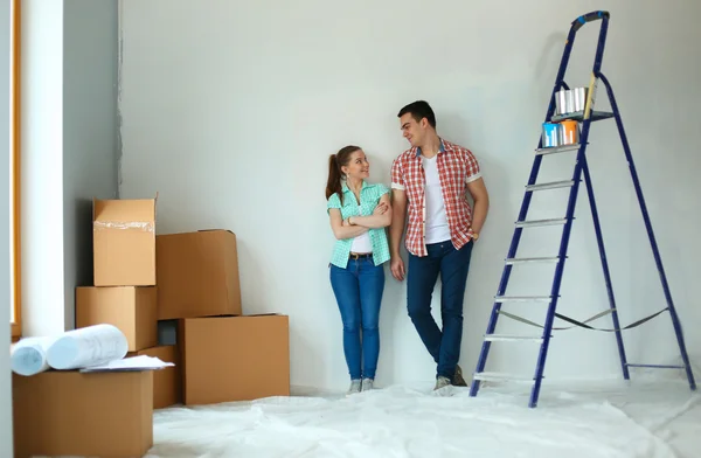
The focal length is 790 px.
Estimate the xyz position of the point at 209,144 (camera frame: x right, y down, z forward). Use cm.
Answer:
(-86, -52, 480)

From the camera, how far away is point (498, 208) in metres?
4.71

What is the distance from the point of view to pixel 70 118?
3979 millimetres

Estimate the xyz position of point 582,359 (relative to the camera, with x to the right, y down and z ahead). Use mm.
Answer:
(1365, 767, 4641)

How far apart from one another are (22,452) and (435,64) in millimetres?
3150

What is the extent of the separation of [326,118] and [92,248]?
1.57 meters

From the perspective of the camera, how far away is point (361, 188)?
15.2 ft

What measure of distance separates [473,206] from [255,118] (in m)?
1.42

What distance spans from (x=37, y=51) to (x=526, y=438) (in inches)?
114

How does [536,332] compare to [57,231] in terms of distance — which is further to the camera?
[536,332]

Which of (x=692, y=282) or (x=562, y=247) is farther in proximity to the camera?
(x=692, y=282)

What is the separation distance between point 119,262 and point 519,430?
2.08 metres

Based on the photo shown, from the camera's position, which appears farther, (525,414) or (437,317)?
(437,317)

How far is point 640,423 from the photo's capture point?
3.28 metres

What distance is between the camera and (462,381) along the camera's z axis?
4480mm

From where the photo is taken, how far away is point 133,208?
4.00 metres

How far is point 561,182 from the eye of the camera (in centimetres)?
395

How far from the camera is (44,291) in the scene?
3822 mm

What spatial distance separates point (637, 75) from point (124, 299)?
324 centimetres

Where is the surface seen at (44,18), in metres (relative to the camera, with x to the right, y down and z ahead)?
(-1.50, -1.04, 3.87)

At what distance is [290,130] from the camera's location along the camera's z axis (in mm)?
4785
